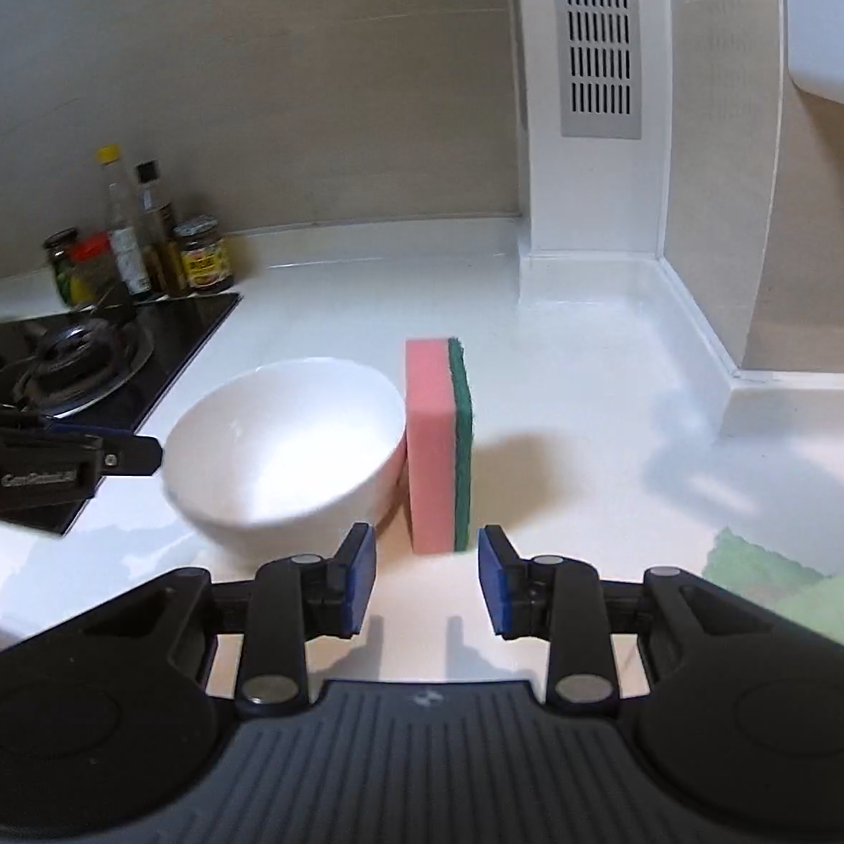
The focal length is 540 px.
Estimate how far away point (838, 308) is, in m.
0.316
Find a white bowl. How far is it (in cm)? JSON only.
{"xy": [292, 452], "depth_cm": 40.8}
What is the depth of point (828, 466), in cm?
35.0
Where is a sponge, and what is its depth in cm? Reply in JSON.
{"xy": [440, 413], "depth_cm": 26.9}
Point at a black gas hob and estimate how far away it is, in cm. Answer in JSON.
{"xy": [168, 332], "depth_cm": 60.9}
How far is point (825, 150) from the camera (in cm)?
25.0
